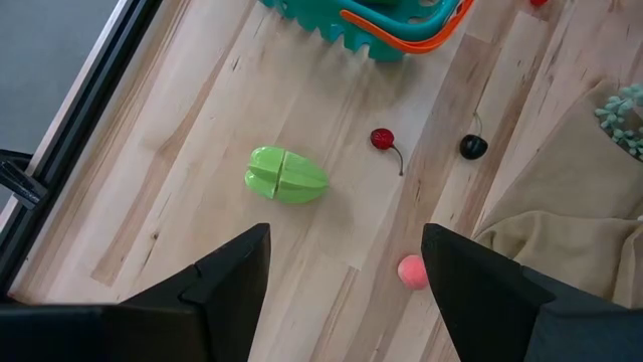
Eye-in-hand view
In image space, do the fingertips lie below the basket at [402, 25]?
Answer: Yes.
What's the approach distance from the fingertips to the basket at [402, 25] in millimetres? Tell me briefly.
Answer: 201 millimetres or so.
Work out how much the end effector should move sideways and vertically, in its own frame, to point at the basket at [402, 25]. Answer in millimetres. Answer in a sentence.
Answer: To center the basket at [402, 25] on the tool axis, the gripper moves 54 millimetres to the right and 87 millimetres up.
